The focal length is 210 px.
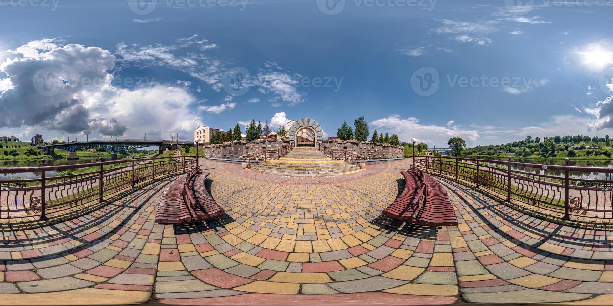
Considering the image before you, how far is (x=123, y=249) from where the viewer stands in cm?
329

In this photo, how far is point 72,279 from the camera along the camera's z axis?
2.61m

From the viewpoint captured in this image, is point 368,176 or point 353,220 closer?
point 353,220

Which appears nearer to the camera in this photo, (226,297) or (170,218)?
(226,297)

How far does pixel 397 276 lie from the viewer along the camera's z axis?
267 cm

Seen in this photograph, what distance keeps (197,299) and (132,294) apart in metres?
0.82

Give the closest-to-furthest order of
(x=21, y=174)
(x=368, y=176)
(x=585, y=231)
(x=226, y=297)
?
1. (x=226, y=297)
2. (x=585, y=231)
3. (x=368, y=176)
4. (x=21, y=174)

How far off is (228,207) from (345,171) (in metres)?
7.19

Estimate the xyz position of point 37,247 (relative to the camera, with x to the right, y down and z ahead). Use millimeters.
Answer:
(-3979, 1407, 3166)

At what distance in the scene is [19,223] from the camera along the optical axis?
3.65 meters

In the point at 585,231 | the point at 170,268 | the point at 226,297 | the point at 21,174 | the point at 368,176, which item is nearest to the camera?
the point at 226,297

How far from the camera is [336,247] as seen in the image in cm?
333

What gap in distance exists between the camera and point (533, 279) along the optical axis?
2.60 meters

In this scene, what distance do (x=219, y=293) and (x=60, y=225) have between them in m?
3.66

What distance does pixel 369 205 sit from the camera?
16.6ft

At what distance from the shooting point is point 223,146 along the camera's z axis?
21.9m

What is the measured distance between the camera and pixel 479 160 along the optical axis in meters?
5.75

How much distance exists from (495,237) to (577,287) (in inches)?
45.0

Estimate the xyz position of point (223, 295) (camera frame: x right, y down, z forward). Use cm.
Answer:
(-90, 155, 233)

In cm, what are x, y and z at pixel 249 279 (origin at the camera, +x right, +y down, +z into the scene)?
(-71, 158, 265)

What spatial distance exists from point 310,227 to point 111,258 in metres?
3.03

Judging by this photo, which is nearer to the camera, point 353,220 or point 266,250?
point 266,250

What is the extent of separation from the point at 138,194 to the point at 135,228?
88.6 inches
